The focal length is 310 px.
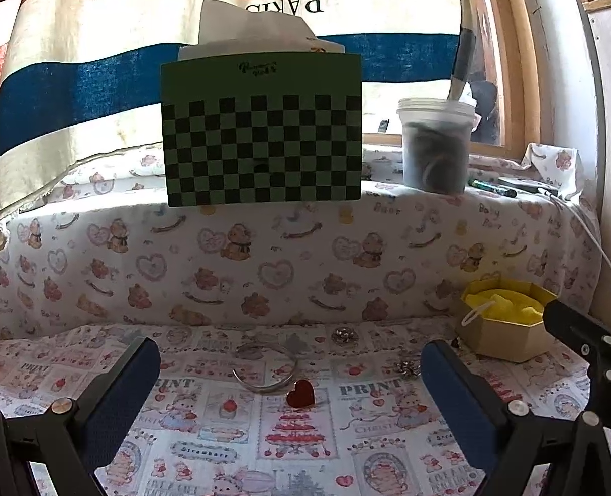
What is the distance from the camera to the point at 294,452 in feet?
0.563

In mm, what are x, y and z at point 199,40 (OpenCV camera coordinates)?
(-105, -213, 250)

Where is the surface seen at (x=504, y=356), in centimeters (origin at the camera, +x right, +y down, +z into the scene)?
(19.4, 10.3, 24.0)

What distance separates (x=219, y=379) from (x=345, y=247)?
17.2cm

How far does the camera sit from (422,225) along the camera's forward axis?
0.995 feet

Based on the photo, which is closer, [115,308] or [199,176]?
[199,176]

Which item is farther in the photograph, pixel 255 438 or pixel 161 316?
pixel 161 316

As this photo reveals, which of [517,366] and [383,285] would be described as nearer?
[517,366]

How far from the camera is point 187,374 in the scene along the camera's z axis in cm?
23.7

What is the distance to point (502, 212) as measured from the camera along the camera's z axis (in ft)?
0.980

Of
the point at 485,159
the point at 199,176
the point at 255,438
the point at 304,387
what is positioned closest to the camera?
the point at 255,438

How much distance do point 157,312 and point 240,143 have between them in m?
0.204

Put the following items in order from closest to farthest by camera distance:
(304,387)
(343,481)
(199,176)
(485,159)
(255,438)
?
(343,481) → (255,438) → (304,387) → (199,176) → (485,159)

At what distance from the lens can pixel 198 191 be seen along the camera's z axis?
0.253 m

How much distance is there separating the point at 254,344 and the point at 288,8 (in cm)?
39.8

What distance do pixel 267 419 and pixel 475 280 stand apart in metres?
0.281

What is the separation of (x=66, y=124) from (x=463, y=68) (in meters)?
0.411

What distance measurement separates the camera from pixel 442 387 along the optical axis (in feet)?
0.286

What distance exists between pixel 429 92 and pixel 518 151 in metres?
0.266

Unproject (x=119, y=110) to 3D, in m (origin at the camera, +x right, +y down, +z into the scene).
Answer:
(-0.181, -0.137, 0.242)

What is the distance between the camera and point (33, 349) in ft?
0.808

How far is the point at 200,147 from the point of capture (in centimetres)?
23.9

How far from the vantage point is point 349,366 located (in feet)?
0.858
